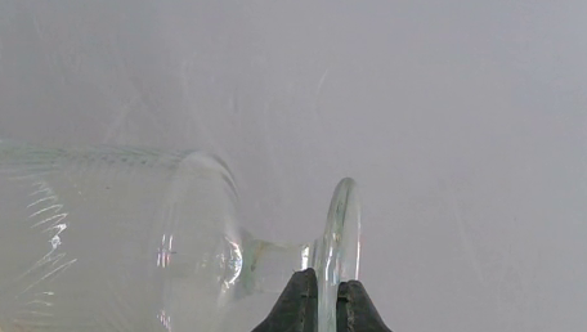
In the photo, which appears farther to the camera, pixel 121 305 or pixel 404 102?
pixel 404 102

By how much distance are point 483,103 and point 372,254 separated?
3.53 inches

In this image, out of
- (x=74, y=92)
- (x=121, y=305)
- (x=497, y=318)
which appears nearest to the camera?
(x=121, y=305)

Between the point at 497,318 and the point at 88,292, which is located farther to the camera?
the point at 497,318

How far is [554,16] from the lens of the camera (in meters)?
0.24

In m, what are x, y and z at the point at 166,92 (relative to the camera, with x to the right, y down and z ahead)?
(-0.064, -0.037, 0.298)

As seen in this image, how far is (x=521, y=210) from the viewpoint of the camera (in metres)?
0.25

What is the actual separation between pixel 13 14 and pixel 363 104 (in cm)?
19.6

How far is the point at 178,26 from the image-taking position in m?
0.29

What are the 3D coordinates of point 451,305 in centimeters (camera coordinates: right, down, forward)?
(7.8, 6.9, 26.5)

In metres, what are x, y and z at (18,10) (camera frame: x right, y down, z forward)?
(-0.145, -0.081, 0.316)

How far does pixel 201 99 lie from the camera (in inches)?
11.51

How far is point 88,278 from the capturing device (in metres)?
0.22

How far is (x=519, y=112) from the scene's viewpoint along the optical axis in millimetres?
245

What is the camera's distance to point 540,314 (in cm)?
25.2

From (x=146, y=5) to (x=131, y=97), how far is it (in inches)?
1.83

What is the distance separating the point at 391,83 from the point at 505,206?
7.8 cm

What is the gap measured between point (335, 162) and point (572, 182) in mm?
110

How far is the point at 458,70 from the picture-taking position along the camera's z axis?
0.824ft

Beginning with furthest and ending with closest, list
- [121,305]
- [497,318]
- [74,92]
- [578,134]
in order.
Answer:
[74,92]
[497,318]
[578,134]
[121,305]

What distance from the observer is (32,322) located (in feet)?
0.72

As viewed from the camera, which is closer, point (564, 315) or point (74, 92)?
point (564, 315)

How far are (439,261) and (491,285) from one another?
27 millimetres
